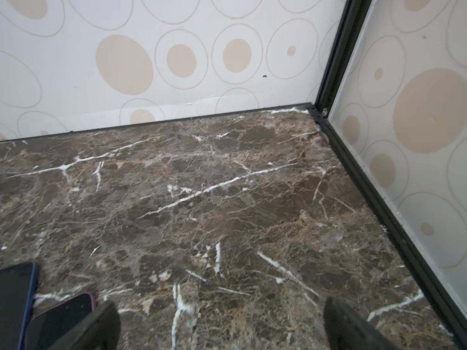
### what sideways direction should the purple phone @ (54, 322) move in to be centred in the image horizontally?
right

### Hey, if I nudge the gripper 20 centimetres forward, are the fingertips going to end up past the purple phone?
yes

